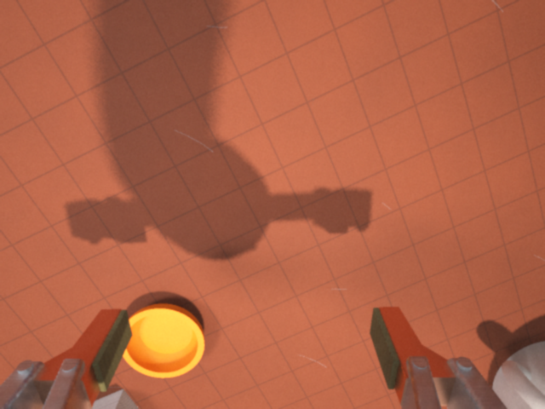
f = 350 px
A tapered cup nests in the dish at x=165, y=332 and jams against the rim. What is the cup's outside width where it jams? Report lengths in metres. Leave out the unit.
0.043

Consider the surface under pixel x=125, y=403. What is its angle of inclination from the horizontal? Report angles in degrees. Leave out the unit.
90

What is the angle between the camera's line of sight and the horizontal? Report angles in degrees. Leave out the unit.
71

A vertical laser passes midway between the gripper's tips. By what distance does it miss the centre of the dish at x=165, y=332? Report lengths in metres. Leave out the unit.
0.075

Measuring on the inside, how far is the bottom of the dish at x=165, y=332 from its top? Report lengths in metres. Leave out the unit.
0.011

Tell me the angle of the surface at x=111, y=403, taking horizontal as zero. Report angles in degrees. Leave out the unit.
90

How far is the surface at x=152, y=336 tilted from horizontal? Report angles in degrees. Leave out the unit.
0

